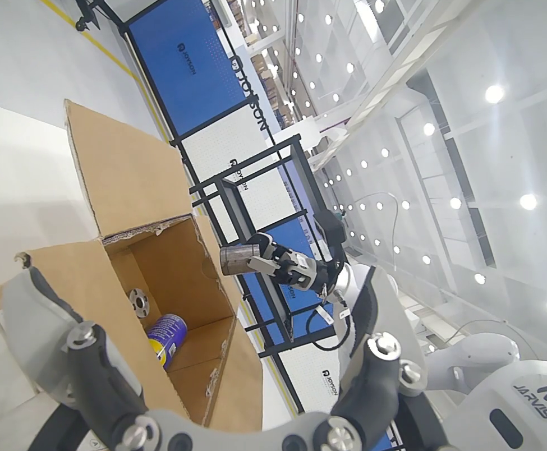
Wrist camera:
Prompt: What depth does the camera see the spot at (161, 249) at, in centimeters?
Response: Around 51 centimeters.

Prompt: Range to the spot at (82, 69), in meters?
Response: Around 1.98 meters.

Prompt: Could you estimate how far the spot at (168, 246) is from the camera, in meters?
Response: Around 0.51 meters.

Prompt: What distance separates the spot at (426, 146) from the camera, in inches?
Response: Around 198 inches.

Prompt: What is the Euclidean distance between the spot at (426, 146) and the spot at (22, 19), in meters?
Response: Around 5.45 meters.

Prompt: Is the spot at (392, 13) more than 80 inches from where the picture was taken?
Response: Yes.

